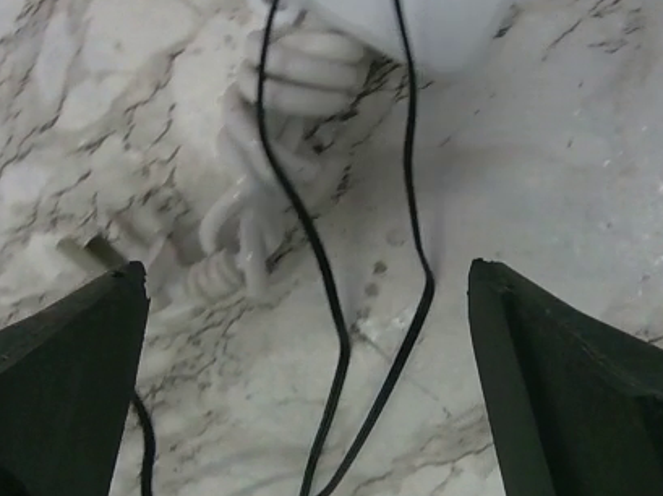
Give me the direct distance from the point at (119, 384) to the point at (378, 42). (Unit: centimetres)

about 9.4 cm

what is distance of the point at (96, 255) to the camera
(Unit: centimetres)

about 21.4 cm

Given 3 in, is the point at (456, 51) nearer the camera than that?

no

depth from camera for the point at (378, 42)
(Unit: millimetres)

about 145 mm

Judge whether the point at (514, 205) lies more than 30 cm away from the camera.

no

